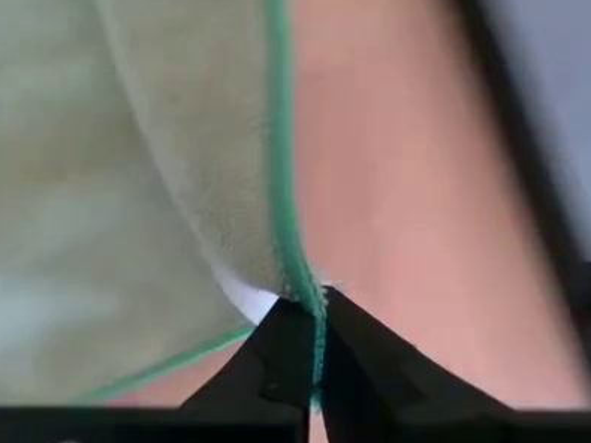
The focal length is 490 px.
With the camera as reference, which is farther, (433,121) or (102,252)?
(433,121)

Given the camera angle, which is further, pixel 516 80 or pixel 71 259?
pixel 516 80

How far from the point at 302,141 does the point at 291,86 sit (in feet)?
0.104

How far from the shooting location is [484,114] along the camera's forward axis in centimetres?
31.4

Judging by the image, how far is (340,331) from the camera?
8.6 centimetres

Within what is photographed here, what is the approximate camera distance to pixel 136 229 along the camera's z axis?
9.61 inches

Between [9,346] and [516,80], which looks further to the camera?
[516,80]

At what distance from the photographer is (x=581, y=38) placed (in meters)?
0.342

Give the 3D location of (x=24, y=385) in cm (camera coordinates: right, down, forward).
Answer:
(-12.8, 7.7, 21.7)

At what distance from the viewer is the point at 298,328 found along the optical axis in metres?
0.088

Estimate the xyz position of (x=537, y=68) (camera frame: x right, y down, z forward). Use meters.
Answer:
(0.157, -0.099, 0.329)

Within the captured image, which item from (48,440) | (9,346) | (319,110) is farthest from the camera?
(319,110)

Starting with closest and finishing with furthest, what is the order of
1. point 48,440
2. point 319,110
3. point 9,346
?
point 48,440 → point 9,346 → point 319,110

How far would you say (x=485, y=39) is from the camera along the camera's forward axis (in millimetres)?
311

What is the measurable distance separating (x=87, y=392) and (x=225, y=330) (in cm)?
7.4

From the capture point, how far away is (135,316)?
23.9cm

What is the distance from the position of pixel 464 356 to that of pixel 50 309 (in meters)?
0.231

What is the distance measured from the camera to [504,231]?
30.9 cm

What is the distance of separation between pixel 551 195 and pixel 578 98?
7.5 centimetres

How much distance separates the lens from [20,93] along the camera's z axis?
0.234 meters

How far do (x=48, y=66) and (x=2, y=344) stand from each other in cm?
13.9

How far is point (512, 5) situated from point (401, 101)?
0.106 m

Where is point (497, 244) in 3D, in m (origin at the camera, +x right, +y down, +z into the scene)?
(0.123, 0.014, 0.307)
